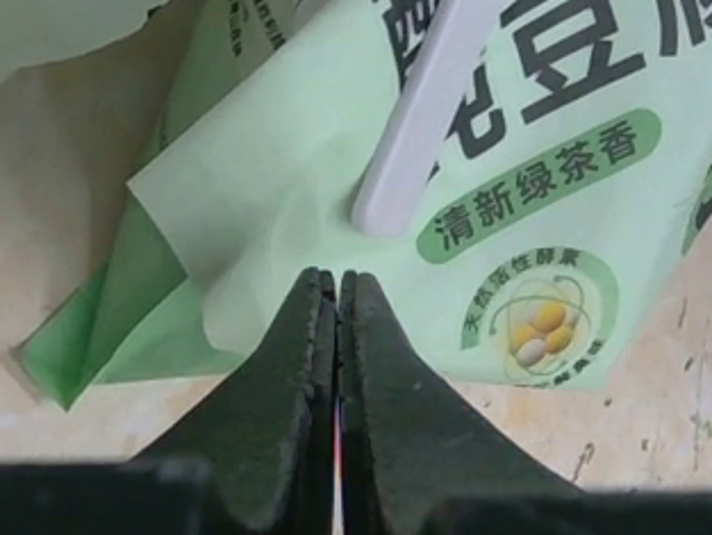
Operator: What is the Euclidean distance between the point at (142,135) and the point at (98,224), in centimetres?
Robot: 2.7 centimetres
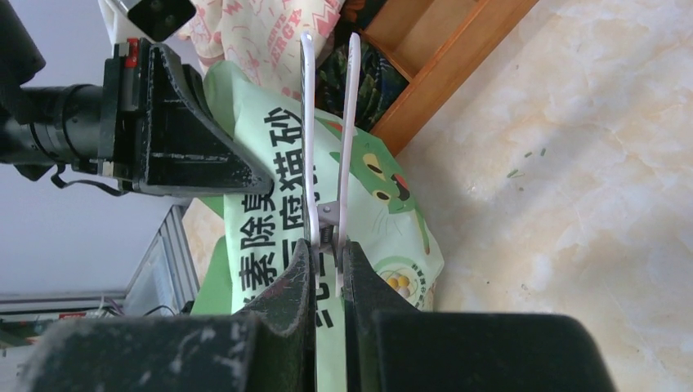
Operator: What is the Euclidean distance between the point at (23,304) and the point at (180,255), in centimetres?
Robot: 34.0 centimetres
